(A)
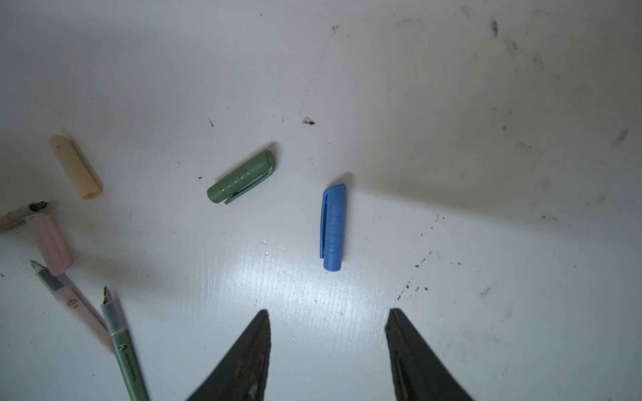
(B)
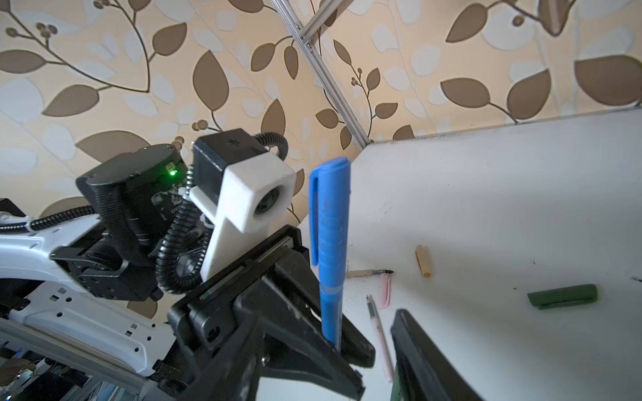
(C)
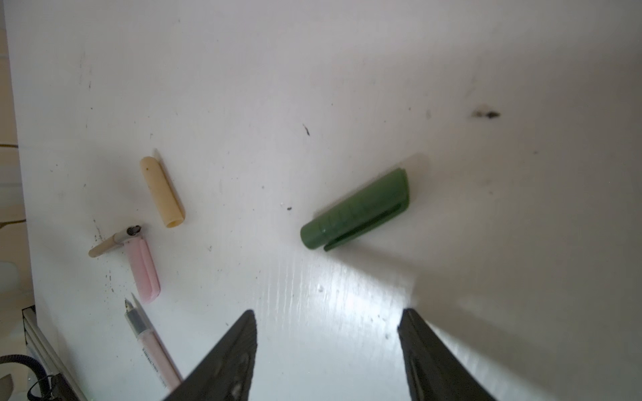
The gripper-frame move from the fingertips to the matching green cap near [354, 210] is 1.3 cm to the right, 3.5 cm up and 2.7 cm forward.
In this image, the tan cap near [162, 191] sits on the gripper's left.
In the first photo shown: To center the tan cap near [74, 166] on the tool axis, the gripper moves 22.0 cm to the left and 2.0 cm up.
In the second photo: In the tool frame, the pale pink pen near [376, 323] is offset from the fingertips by 7.8 cm to the right, 24.2 cm down and 16.9 cm forward.
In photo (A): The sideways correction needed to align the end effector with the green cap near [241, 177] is 6.2 cm to the left.
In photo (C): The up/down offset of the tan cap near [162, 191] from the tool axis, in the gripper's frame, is 1.1 cm up.
